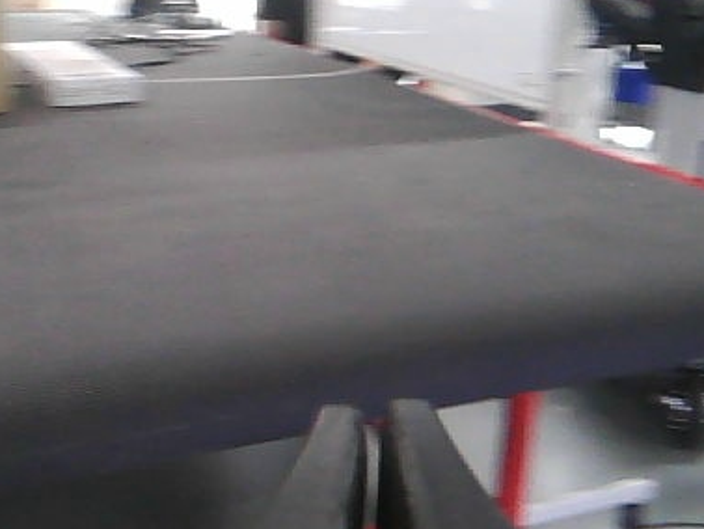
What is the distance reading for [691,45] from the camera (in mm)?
1947

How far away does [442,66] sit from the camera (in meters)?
1.915

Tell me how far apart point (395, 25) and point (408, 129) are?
0.940m

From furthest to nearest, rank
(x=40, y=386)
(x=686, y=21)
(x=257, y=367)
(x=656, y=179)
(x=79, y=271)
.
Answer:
(x=686, y=21) > (x=656, y=179) > (x=79, y=271) > (x=257, y=367) > (x=40, y=386)

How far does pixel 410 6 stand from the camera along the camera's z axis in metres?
2.065

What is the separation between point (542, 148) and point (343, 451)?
1.100 m

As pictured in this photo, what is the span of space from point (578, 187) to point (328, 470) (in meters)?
0.970

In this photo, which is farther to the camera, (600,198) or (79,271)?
(600,198)

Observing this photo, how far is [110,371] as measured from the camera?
24.17 inches

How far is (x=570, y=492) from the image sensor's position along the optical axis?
1942 millimetres

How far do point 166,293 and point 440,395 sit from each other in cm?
22.3

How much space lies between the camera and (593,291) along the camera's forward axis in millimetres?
812

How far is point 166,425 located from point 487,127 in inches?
30.38

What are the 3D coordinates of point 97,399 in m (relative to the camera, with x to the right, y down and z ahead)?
(-0.164, 0.087, 0.602)

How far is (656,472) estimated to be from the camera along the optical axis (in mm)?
2009

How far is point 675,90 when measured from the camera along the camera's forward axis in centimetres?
210.4

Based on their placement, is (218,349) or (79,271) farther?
(79,271)

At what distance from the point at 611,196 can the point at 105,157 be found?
0.547 meters

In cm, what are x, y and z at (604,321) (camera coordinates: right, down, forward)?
(21.4, 4.8, 77.9)

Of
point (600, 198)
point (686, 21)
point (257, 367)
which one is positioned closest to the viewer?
point (257, 367)

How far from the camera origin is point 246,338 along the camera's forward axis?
0.656m

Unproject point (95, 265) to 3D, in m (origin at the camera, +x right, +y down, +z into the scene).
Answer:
(-0.207, 0.000, 0.753)

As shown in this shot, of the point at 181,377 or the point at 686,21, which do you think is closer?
the point at 181,377
